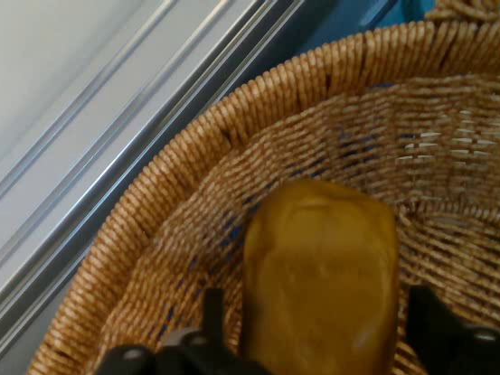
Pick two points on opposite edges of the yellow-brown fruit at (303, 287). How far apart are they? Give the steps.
Actual span ≈ 5.3 cm
Edges: (244, 285), (400, 291)
Apparent span = √((400 - 244)² + (291 - 285)²) = 156 px
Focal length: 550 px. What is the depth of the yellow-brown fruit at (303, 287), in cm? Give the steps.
Depth = focal length × actual span / apparent span = 550 × 5.3 / 156 = 18.7 cm
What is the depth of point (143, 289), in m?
0.211
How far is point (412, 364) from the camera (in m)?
0.221
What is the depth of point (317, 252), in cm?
18.8
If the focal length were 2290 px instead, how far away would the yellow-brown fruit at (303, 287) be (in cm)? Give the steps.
Depth = focal length × actual span / apparent span = 2290 × 5.3 / 156 = 77.8 cm
